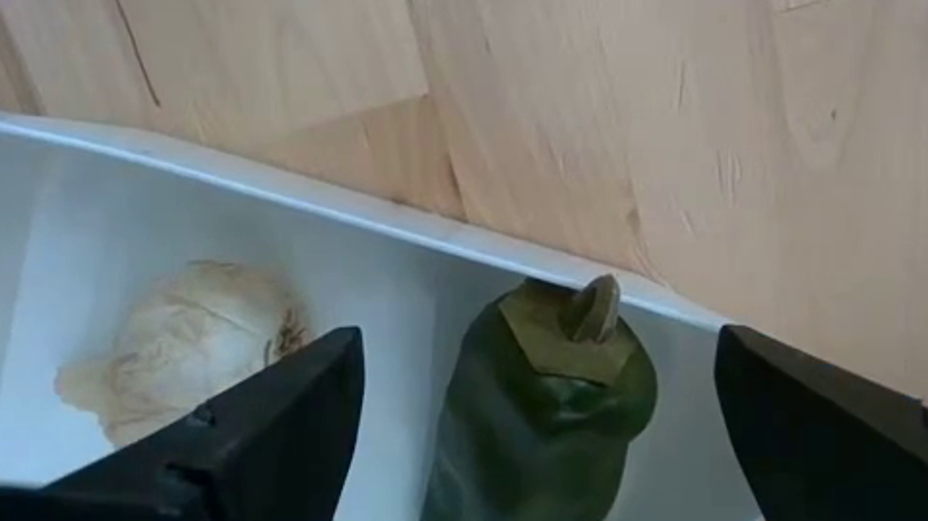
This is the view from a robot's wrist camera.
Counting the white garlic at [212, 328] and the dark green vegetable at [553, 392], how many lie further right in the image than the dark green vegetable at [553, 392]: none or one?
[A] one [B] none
[B]
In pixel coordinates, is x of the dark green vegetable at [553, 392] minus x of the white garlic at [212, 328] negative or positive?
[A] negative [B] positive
[B]
